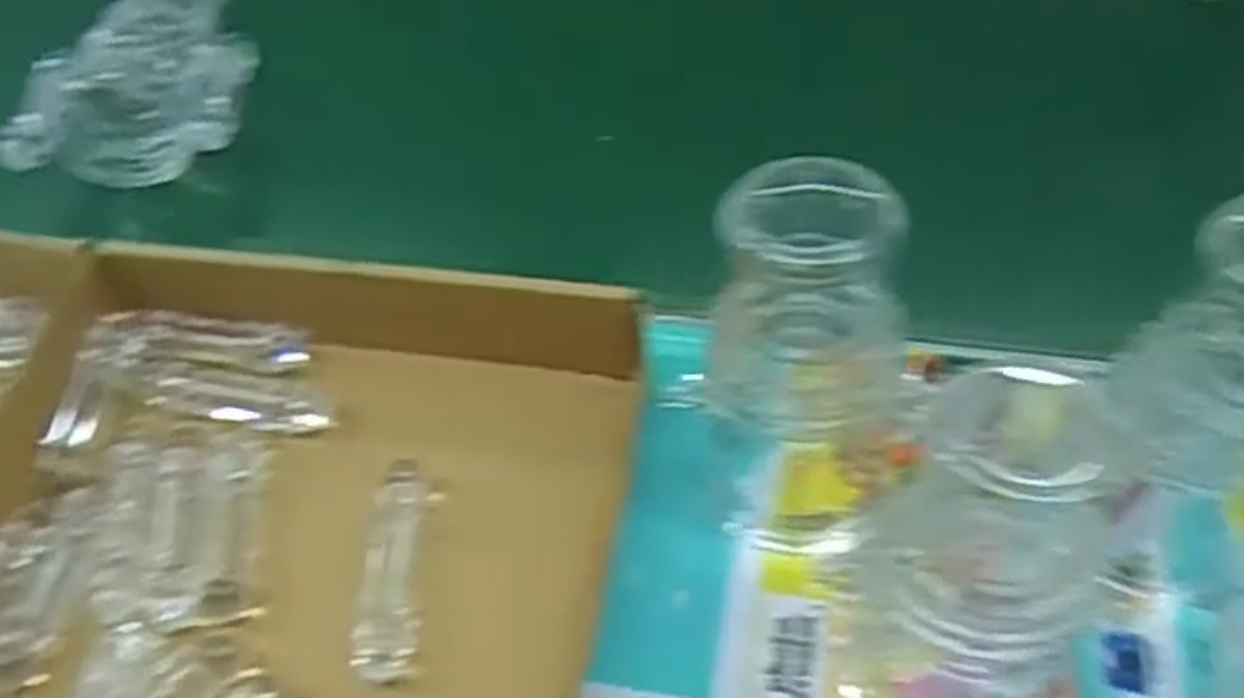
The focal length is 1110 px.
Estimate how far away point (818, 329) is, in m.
0.378
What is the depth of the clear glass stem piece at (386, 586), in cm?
46.1
